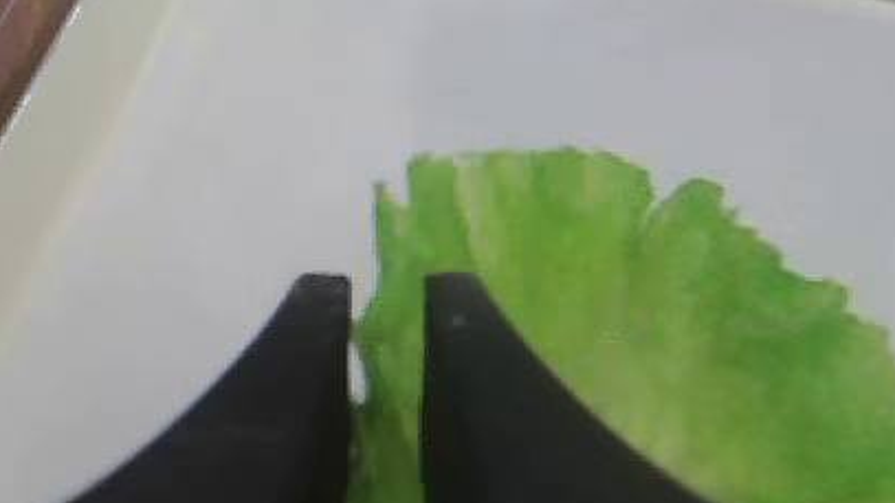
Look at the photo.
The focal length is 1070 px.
- how far in front of the tool tip is the leaf at pixel (770, 436), along the approach
- 26 mm
- sideways and vertical correction to aim the gripper at the leaf at pixel (770, 436)?
- right by 57 mm, then down by 31 mm
